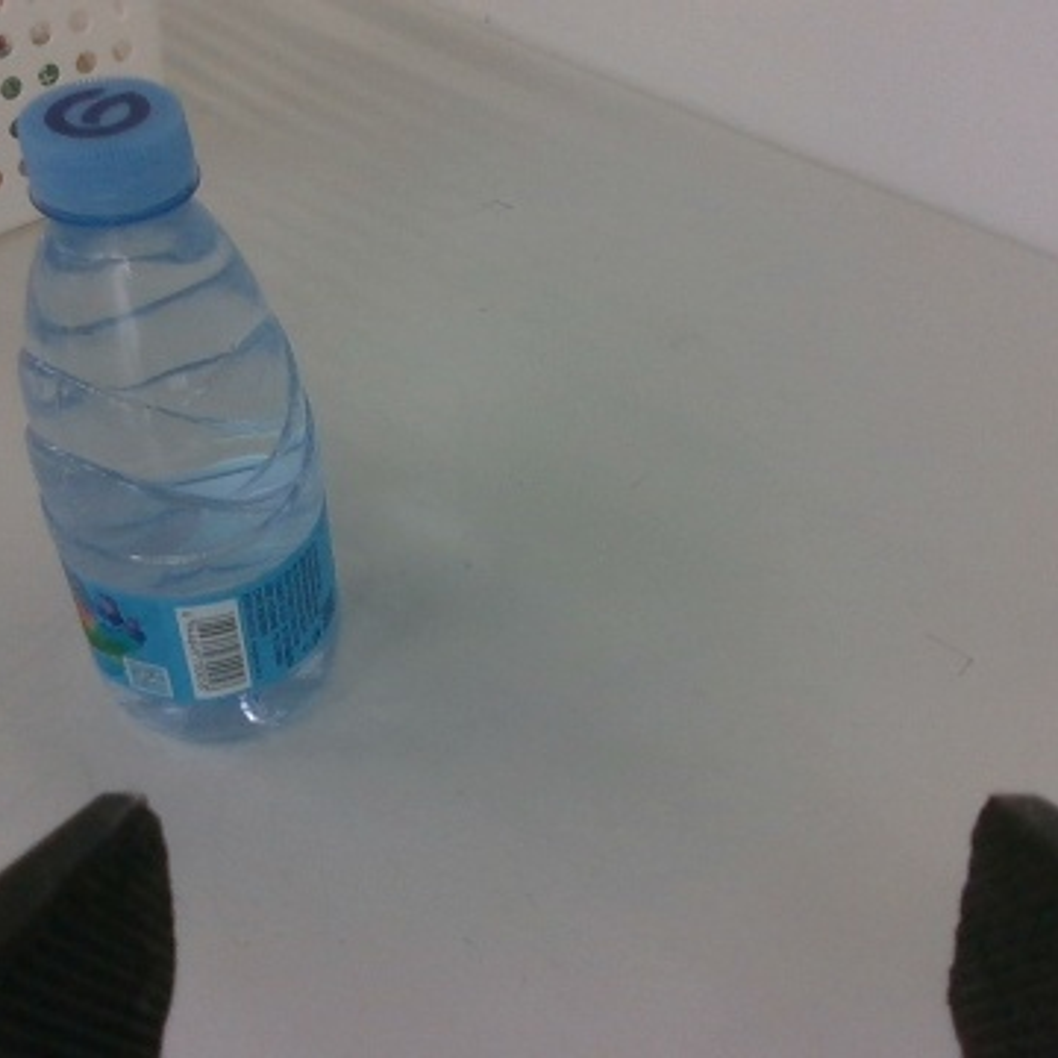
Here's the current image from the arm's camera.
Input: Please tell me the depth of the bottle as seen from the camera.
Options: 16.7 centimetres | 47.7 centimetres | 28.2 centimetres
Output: 28.2 centimetres
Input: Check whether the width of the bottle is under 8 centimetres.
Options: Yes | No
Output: Yes
